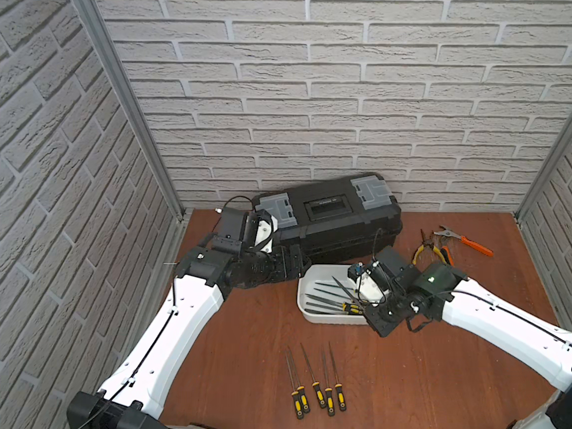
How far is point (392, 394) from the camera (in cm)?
85.9
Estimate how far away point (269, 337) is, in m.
0.947
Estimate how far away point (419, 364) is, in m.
0.904
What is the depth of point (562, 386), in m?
0.449
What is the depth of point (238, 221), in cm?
58.1
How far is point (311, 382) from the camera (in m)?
0.865
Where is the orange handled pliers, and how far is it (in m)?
(444, 233), 1.161 m
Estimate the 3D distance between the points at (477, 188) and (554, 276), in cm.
36.0
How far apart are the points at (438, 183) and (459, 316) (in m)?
0.752
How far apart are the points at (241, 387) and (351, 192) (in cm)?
59.6
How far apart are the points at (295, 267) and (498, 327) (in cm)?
36.5
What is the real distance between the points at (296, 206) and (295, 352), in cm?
39.1
